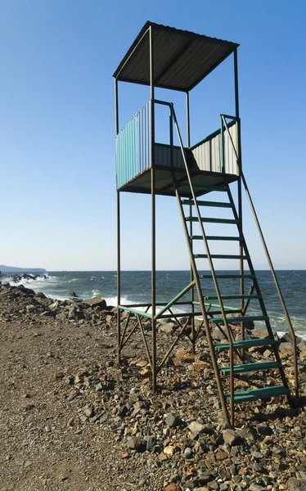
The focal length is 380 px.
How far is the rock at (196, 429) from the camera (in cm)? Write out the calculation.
Opposite edges: (191, 433), (204, 424)
True span ~ 19.5 cm
Span in the image = sqrt((204 - 191)**2 + (433 - 424)**2) = 16 px
Depth = focal length * true span / span in the image = 380 * 19.5 / 16 = 463.1 cm
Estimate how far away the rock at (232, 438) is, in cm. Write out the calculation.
Opposite edges: (222, 437), (242, 438)
True span ~ 23.3 cm
Span in the image = sqrt((242 - 222)**2 + (438 - 437)**2) = 20 px
Depth = focal length * true span / span in the image = 380 * 23.3 / 20 = 442.7 cm
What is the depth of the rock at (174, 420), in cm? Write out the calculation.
Opposite edges: (164, 420), (181, 420)
True span ~ 22.0 cm
Span in the image = 181 - 164 = 17 px
Depth = focal length * true span / span in the image = 380 * 22.0 / 17 = 491.8 cm
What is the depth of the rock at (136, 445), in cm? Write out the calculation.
Opposite edges: (127, 444), (146, 444)
True span ~ 23.8 cm
Span in the image = 146 - 127 = 19 px
Depth = focal length * true span / span in the image = 380 * 23.8 / 19 = 476.0 cm
